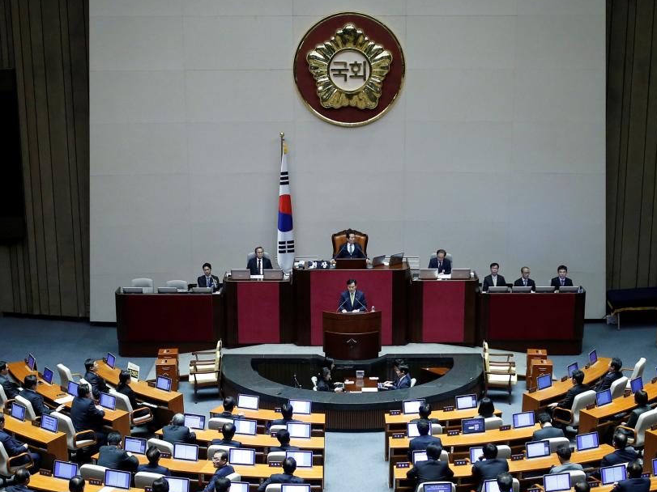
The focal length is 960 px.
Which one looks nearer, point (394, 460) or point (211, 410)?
point (394, 460)

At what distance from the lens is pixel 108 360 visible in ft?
50.9

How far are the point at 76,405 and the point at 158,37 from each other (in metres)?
8.54

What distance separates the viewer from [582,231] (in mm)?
18635

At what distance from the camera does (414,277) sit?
1654 cm

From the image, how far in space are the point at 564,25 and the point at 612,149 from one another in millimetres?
2642

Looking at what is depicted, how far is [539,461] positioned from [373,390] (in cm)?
406

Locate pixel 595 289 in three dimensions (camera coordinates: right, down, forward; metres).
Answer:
(5.25, 0.85, 18.77)

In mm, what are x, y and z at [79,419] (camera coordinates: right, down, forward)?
(-3104, 2171, 11916)

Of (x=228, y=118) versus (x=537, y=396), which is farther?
(x=228, y=118)

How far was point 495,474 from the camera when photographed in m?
9.95

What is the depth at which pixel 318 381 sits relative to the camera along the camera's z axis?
1469 cm

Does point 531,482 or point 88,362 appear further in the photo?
point 88,362

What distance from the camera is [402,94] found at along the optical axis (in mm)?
18282

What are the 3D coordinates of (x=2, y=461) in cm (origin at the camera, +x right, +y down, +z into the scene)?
(-371, 246, 1084)

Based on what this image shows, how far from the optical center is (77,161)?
751 inches

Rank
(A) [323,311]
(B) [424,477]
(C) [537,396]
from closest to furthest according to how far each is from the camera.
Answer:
(B) [424,477]
(C) [537,396]
(A) [323,311]

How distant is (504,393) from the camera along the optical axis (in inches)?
585

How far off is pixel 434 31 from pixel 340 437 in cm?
853

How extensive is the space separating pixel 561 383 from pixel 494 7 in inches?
309

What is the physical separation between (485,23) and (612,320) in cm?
620

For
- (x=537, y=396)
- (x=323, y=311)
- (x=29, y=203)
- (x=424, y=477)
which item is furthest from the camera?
(x=29, y=203)

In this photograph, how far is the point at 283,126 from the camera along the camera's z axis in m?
18.4
